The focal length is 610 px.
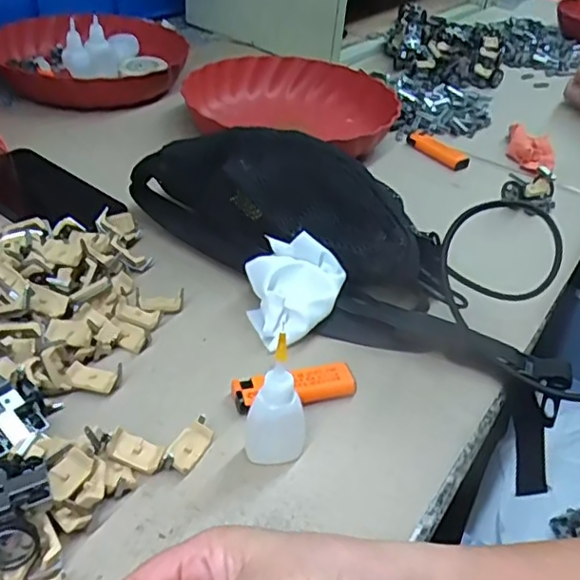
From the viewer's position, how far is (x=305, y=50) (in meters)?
0.979

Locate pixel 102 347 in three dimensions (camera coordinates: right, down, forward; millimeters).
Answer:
(-129, 40, 424)

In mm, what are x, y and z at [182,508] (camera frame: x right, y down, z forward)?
(-60, 120, 339)

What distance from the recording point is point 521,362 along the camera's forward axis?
0.434 metres

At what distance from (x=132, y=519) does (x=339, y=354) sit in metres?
0.181

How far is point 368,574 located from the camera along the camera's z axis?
10.41 inches

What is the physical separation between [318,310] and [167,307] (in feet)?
0.379

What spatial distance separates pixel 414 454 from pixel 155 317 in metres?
0.208

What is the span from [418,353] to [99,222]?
0.944ft

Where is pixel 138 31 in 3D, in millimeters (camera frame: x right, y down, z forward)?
(-217, -370, 881)

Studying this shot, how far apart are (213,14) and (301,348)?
2.619 ft

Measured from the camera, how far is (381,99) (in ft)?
2.460

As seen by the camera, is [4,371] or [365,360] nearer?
[4,371]

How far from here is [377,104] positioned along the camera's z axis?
0.750 metres

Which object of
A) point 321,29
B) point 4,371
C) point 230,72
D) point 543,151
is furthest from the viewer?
point 321,29

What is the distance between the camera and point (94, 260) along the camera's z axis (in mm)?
468

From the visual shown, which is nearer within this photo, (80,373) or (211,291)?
(80,373)

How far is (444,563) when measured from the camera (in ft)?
0.948

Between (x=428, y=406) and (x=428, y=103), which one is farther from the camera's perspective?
(x=428, y=103)

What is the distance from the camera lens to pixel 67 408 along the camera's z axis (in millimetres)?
392

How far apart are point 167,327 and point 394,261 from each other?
17.7 cm

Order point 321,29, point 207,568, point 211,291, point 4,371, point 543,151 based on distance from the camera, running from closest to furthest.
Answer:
point 207,568 < point 4,371 < point 211,291 < point 543,151 < point 321,29

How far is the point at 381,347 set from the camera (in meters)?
0.454
